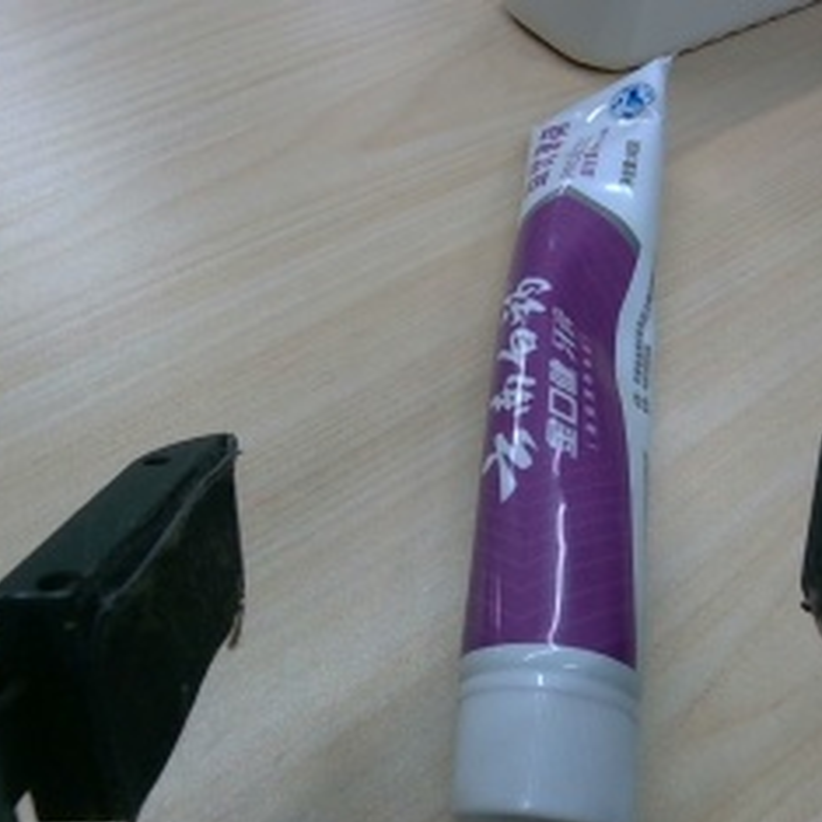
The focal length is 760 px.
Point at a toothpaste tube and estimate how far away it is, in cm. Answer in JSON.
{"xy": [550, 680], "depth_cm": 11.3}
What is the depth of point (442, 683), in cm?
13.6
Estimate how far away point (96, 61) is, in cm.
25.2
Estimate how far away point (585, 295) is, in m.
0.16
